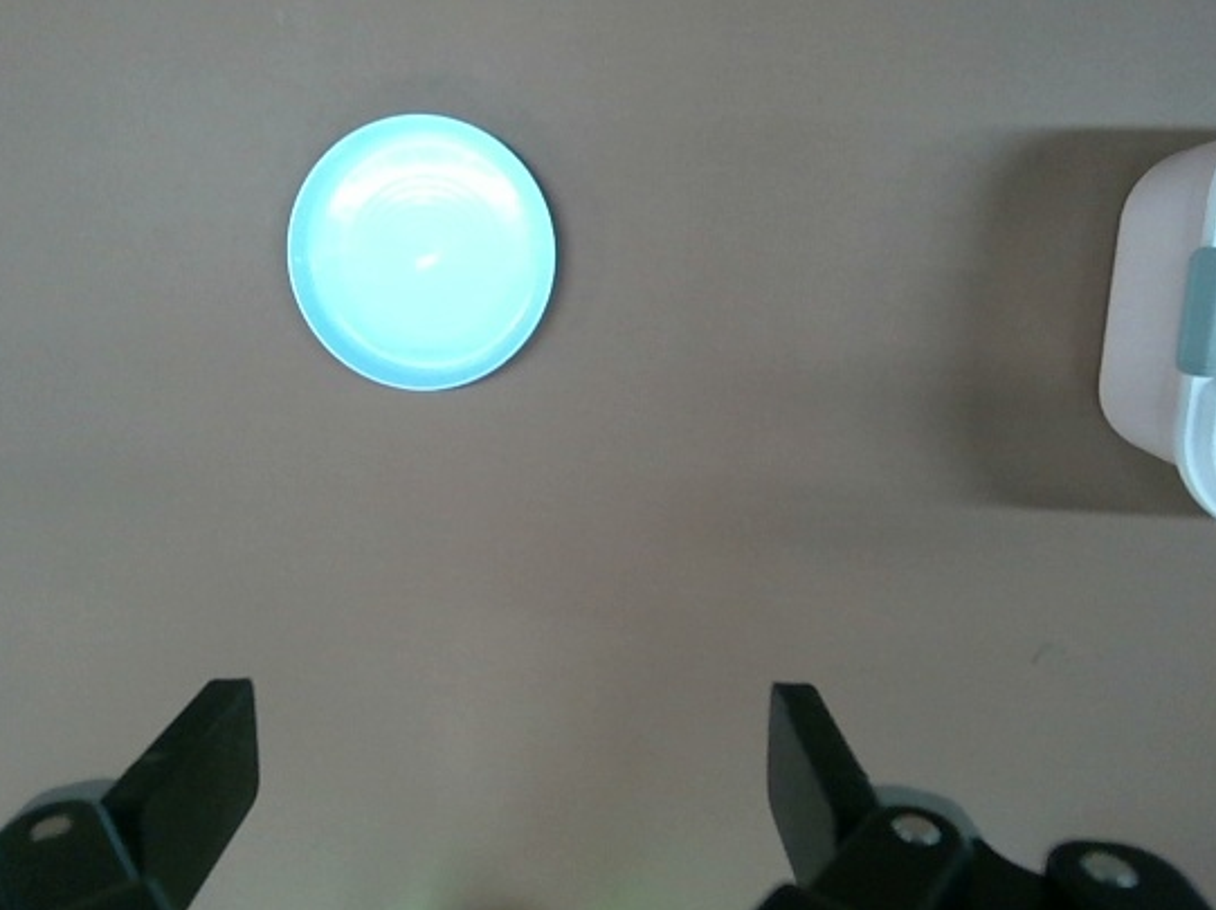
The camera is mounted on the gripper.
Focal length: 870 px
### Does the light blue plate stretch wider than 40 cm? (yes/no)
No

